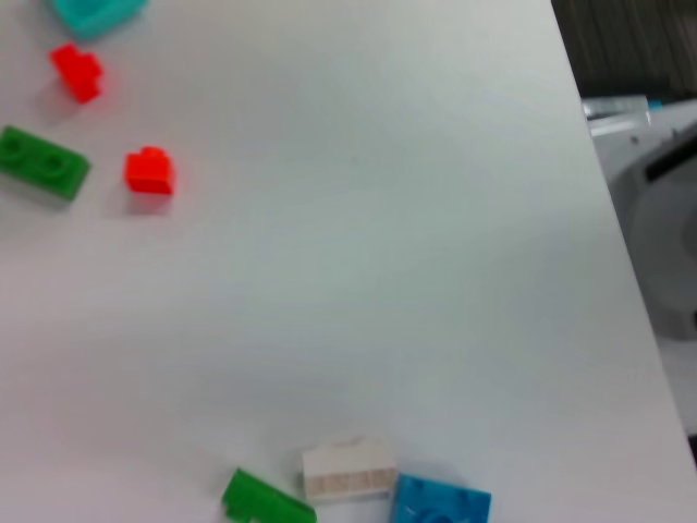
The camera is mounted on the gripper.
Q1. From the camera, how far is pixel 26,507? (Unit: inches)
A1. 8.9 in.

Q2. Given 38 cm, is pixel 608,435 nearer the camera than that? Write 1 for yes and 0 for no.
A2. 1

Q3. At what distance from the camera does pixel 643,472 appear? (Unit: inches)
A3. 9.7 in.

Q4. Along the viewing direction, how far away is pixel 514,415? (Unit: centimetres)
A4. 24.8 cm.

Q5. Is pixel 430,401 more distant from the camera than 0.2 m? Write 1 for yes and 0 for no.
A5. 1

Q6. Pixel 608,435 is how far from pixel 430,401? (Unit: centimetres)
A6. 6.8 cm.

